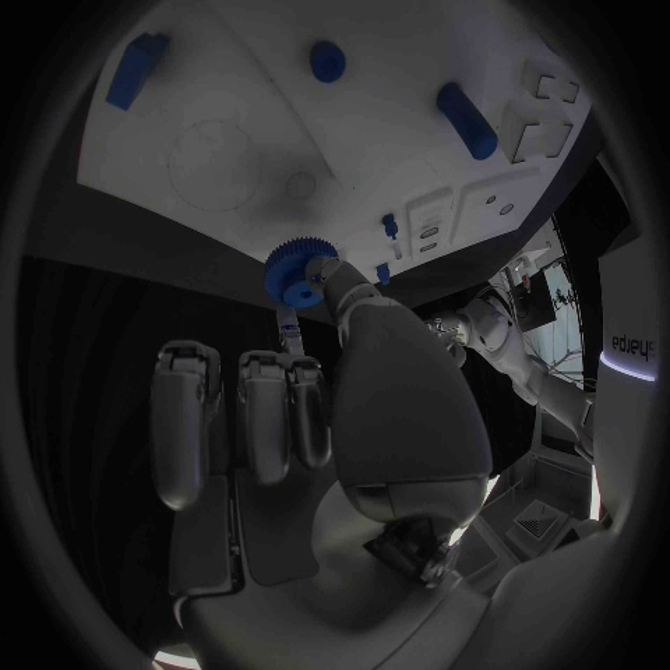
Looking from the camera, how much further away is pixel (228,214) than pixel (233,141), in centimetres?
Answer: 4.6
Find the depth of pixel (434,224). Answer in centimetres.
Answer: 19.0
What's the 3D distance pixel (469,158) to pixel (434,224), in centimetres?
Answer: 8.3
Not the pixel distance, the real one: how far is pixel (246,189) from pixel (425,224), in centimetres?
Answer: 18.8
